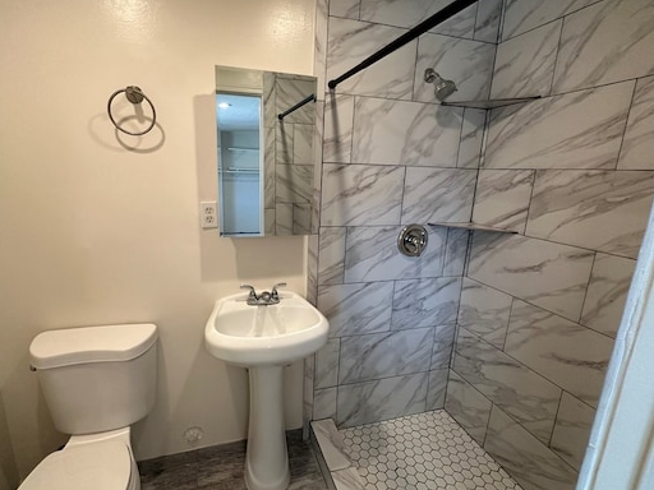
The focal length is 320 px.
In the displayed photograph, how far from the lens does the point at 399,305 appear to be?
1.82m

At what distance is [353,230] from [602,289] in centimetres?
99

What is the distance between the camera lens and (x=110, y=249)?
4.29 ft

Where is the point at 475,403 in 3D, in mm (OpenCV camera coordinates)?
(817, 890, 1857)

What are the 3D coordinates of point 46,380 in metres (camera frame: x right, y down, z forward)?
(-1.09, 0.53, 1.14)

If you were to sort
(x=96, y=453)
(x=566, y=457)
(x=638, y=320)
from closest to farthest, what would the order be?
1. (x=638, y=320)
2. (x=96, y=453)
3. (x=566, y=457)

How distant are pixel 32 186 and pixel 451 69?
6.36 feet

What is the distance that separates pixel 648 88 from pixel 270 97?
1.35 metres

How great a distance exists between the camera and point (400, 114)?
1.60 metres

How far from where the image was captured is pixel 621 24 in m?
1.23

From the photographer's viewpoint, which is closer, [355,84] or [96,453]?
[96,453]

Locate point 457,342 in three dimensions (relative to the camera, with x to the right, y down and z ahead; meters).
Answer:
(0.77, 0.58, 1.97)

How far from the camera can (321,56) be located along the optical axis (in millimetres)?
1433

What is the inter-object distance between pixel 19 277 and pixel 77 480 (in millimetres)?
811

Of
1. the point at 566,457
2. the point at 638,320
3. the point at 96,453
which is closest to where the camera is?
the point at 638,320

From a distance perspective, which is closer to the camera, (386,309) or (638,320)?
(638,320)

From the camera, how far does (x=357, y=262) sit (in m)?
1.67

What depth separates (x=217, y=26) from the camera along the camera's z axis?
128 centimetres

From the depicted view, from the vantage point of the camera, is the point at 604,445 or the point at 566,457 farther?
the point at 566,457

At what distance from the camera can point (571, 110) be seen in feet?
4.55

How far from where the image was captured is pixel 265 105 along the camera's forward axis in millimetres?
1396

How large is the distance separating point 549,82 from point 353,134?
0.85 metres

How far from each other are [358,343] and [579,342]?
942 millimetres
